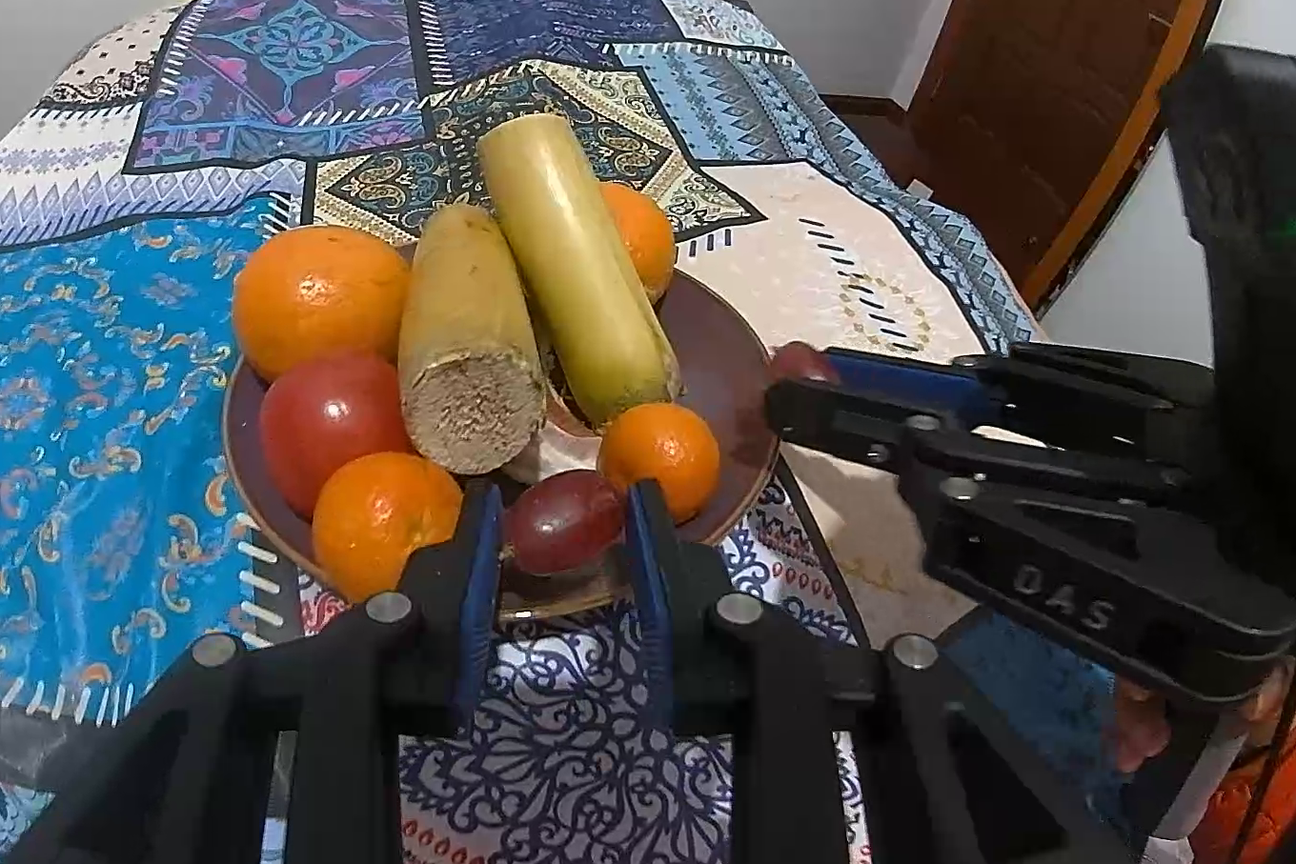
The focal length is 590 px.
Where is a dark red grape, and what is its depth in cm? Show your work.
Pixel: (563, 519)
Edges: (553, 474), (578, 567)
Apparent size = sqrt((578 - 553)**2 + (567 - 474)**2) = 96 px
Actual size ~ 2.0 cm
Distance from the camera = focal length * actual size / apparent size = 590 * 2.0 / 96 = 12.3 cm
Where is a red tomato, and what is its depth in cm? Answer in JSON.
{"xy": [334, 424], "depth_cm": 13.8}
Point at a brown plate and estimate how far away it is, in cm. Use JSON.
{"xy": [723, 362], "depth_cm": 21.3}
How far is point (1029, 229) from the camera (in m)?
1.410
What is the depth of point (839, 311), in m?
0.258
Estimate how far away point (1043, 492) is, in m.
0.080
